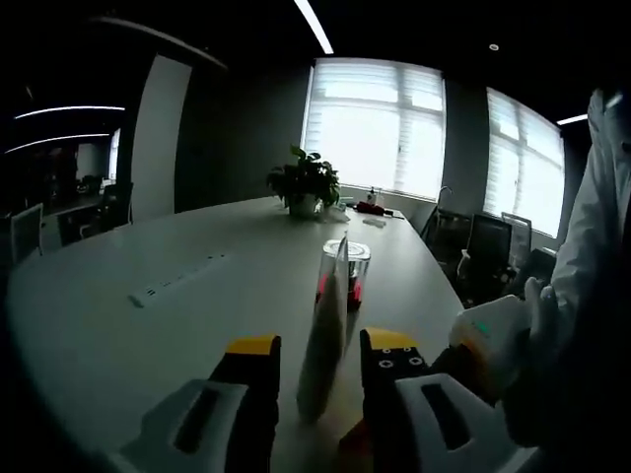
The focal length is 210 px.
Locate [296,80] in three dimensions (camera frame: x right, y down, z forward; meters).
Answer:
(-0.307, -2.080, 2.182)

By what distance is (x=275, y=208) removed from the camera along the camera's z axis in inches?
48.59

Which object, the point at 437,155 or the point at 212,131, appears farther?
the point at 212,131

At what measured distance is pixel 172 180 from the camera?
7.397ft

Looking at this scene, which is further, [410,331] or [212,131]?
[212,131]

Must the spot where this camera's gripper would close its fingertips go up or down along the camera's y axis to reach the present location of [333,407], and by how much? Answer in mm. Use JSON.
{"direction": "down", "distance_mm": 130}

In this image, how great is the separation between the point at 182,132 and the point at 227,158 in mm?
858

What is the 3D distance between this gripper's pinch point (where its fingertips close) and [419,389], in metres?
0.083

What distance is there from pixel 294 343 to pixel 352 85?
9.280 ft

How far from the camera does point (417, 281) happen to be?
1.563ft

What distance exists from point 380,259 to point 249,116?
8.691 ft

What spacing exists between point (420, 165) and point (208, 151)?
107.94 inches

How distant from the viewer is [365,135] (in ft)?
7.380

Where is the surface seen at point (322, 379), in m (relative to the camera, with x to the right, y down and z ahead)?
(0.002, 0.085, 0.102)

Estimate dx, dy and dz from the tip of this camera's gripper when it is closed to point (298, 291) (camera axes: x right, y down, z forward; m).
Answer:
(-0.038, 0.055, 0.267)

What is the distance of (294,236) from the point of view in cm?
72.1

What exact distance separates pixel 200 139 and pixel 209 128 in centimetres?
19.4

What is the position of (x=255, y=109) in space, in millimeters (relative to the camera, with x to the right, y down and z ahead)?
(-848, -1693, 2311)

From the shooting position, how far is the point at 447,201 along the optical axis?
208.9 centimetres

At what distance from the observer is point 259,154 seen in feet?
8.103

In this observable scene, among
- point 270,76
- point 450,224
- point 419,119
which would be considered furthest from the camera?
point 270,76

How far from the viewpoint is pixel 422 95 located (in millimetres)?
1906

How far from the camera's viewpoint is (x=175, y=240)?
0.546 meters

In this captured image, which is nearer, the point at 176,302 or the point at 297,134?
the point at 176,302

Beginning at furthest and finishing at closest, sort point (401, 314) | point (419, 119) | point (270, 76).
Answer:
point (270, 76) > point (419, 119) > point (401, 314)

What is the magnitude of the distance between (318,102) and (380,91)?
0.804m

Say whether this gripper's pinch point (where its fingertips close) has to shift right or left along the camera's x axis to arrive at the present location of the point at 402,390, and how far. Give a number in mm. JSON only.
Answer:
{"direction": "right", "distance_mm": 30}
